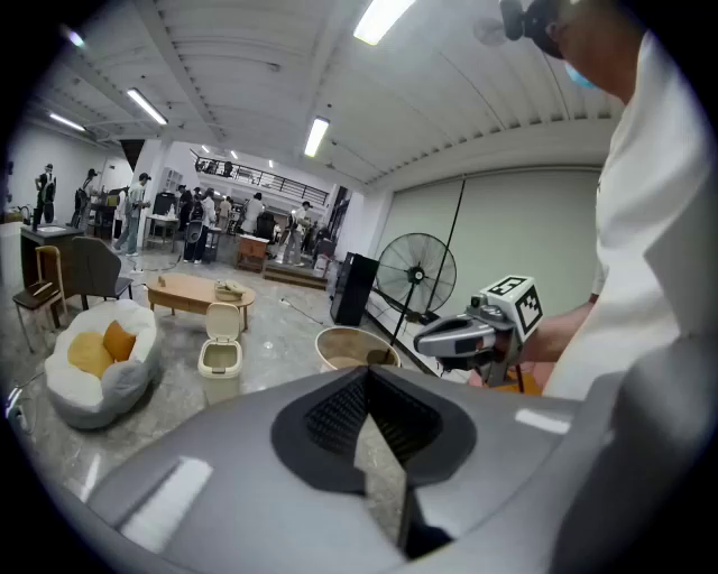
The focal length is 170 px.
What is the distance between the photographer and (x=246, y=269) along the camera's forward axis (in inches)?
135.35

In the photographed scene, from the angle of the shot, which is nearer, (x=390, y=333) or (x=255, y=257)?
(x=390, y=333)

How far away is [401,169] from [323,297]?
3041 mm

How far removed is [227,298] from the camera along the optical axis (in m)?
1.12

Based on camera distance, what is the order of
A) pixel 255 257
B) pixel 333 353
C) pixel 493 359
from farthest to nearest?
pixel 255 257 → pixel 333 353 → pixel 493 359

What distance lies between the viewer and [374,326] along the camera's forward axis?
2.79 metres

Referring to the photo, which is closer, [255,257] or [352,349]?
[352,349]

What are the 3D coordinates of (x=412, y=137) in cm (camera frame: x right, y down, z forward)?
(71.3, -218.8, 193.9)

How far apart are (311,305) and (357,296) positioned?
0.90m

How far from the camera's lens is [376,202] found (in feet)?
12.26

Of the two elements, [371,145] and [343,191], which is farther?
[343,191]

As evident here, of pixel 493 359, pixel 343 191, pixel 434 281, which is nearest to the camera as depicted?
pixel 493 359

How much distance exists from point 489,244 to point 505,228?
259mm

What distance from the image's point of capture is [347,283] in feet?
7.68

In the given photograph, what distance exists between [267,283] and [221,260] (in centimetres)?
154.1

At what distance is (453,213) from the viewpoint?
6.822 feet

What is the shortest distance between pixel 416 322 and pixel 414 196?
2.27 meters

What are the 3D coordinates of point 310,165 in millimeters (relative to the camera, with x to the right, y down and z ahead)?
(-1298, -2938, 3470)

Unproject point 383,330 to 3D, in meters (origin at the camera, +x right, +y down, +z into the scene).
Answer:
(0.320, 0.729, 2.699)

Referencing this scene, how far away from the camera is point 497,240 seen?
154.1 cm

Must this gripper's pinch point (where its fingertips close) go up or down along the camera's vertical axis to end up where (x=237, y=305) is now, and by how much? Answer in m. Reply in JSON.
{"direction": "down", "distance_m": 0.100}

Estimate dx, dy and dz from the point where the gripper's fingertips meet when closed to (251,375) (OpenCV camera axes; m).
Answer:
(-0.863, 0.630, 0.950)

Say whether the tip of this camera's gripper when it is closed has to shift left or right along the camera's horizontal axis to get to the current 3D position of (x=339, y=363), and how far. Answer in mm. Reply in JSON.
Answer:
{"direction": "left", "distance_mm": 208}

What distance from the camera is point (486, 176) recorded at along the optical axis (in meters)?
1.68

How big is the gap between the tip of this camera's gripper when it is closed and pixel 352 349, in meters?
1.43

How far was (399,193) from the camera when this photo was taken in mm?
3292

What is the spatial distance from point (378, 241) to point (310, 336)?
2598mm
